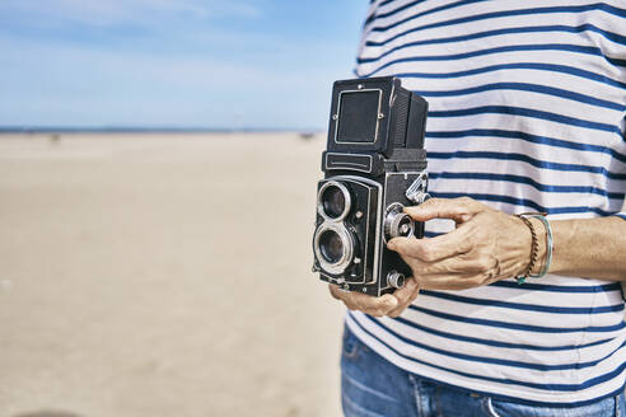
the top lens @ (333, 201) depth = 62.6 cm
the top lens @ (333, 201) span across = 3.8 cm
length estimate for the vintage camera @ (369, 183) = 20.3 cm
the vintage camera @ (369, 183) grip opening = 10.0 cm
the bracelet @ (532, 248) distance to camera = 55.5 cm
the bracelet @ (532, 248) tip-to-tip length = 6.0 cm
